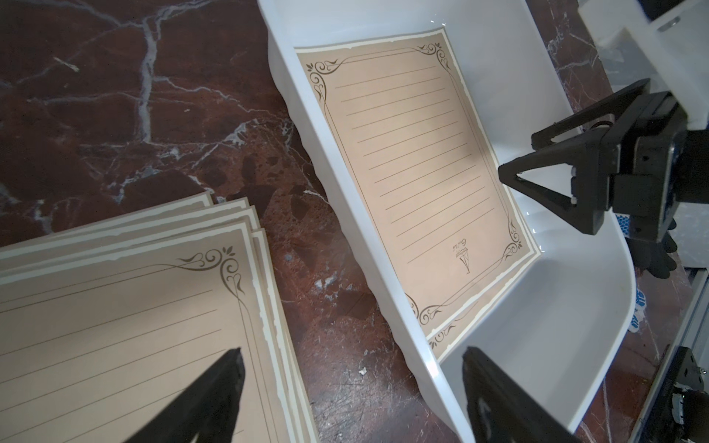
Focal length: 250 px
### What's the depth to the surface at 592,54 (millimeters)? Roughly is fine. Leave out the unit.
441

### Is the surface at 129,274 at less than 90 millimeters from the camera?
No.

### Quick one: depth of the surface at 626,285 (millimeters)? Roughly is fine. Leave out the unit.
233

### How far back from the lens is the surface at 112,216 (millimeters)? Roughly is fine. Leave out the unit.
146

